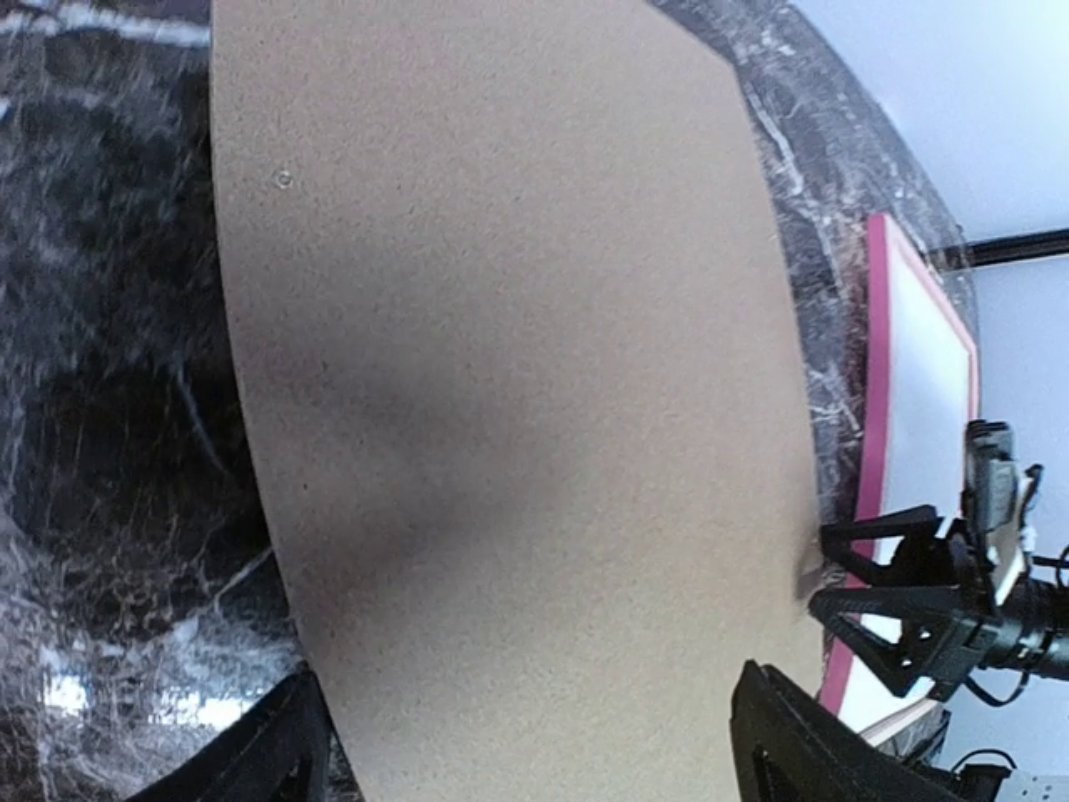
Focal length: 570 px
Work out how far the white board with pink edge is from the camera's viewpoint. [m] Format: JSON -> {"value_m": 0.430}
